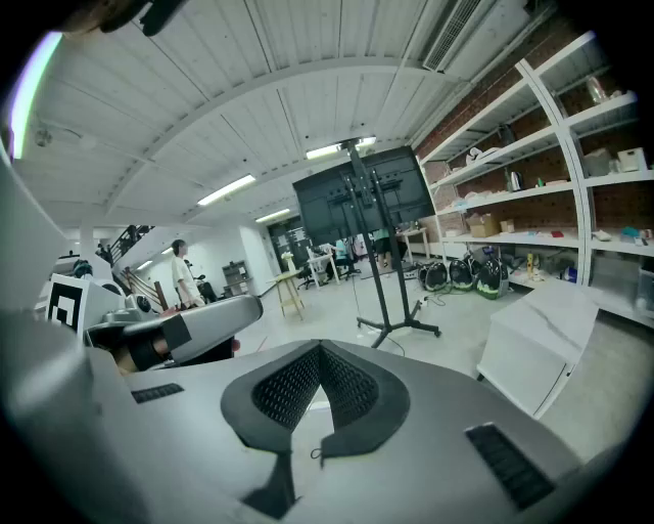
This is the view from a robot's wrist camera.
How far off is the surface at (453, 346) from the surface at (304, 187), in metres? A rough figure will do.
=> 1.92 metres
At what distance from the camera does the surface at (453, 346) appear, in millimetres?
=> 920 millimetres
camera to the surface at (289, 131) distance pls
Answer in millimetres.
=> 1995 millimetres
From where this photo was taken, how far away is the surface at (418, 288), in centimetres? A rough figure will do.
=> 215 centimetres
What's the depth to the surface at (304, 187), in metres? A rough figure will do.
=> 1.44 metres
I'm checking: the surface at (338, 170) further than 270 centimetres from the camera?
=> nope
